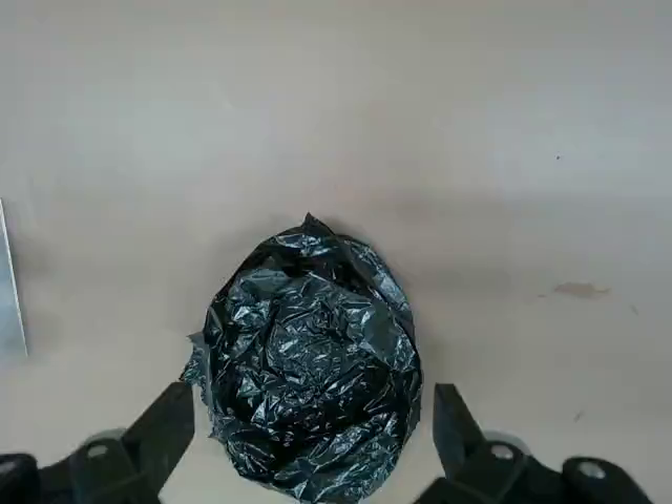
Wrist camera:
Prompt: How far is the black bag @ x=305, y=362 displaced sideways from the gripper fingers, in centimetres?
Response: Estimate: 5 centimetres left.

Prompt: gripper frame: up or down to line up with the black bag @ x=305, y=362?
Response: Go down.

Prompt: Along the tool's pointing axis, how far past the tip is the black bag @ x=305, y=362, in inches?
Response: About 16 inches, forward only.

